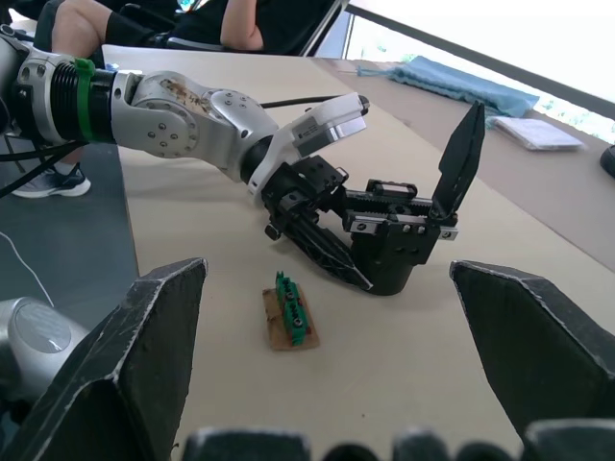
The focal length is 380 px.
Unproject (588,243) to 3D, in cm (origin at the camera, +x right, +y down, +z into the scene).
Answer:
(27.9, 1.5, 37.2)

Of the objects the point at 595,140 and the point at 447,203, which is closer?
the point at 447,203

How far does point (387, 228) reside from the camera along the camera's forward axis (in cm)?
22.6

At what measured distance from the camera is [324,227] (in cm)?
31.6

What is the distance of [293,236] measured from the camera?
273 millimetres

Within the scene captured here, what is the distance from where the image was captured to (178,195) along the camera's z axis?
32.6 cm

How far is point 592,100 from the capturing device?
80.1 centimetres

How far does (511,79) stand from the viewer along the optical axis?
36.66 inches

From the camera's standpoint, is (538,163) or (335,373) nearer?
(335,373)

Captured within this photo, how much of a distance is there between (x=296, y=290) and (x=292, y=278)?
24 mm

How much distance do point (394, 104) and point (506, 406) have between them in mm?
621

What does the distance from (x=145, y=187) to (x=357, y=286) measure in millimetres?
202

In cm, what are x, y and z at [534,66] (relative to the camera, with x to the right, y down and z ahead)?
(53.8, -38.6, 89.0)

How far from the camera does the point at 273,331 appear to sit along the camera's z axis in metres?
0.23

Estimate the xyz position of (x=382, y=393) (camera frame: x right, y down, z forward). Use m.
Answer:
(0.040, 0.089, 0.203)

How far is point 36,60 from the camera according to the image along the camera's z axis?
0.860 feet

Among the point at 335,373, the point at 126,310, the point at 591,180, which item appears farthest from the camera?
the point at 591,180

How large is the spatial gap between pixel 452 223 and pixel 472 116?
0.218ft

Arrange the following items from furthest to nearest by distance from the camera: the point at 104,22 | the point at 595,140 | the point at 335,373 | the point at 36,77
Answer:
1. the point at 104,22
2. the point at 595,140
3. the point at 36,77
4. the point at 335,373

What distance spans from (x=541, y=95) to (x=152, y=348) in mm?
1052

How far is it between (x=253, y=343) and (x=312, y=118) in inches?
5.62

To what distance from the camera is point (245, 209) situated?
1.061ft
